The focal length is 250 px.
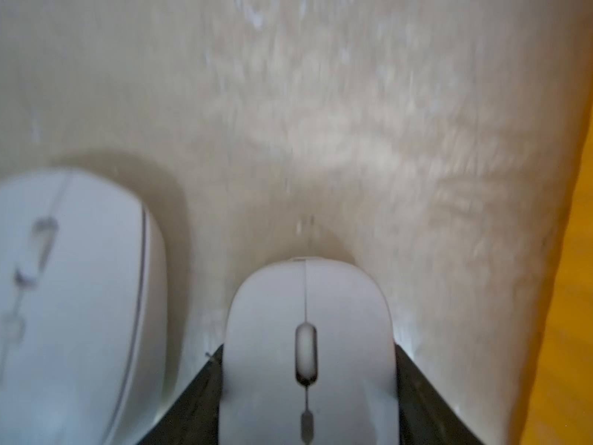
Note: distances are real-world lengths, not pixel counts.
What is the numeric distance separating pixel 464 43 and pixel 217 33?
9.3 cm

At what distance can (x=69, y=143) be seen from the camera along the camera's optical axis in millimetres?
97

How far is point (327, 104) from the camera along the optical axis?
0.304ft

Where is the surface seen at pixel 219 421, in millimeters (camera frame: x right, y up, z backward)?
(-21, -52, -72)

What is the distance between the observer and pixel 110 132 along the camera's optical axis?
96 millimetres

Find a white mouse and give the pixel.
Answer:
(309, 347)

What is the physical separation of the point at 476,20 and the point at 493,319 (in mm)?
110

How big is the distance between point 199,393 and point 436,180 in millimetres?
103

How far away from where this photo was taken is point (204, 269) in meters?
0.099

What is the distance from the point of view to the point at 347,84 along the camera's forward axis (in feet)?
0.301

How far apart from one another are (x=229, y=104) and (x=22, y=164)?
7.9 centimetres

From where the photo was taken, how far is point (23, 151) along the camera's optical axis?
0.098m

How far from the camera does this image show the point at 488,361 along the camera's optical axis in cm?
9.9

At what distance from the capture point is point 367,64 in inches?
3.58

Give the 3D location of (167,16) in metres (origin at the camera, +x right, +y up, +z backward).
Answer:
(-0.046, 0.069, -0.092)
